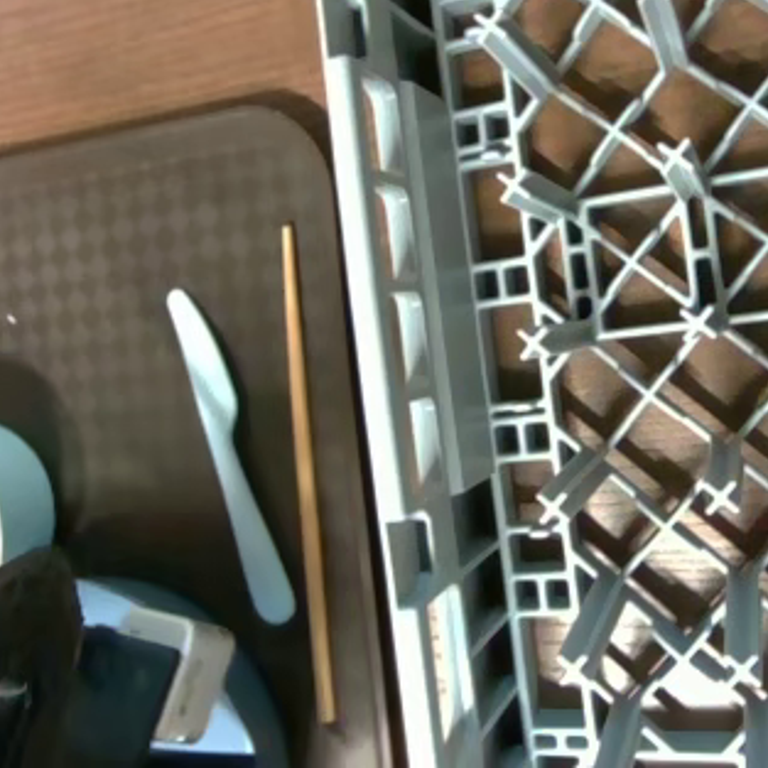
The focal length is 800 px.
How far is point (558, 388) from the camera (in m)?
0.34
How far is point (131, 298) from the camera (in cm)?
41.4
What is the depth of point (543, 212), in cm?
32.8
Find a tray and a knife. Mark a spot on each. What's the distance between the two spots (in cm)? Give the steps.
Tray: at (42, 241), depth ≈ 43.1 cm
Knife: at (195, 337), depth ≈ 39.8 cm
Gap in the image plane ≈ 10.9 cm
Depth gap = 43.1 - 39.8 = 3.3 cm
Distance = sqrt(gap in the image plane^2 + depth gap^2) = sqrt(10.9^2 + 3.3^2) = 11.4 cm
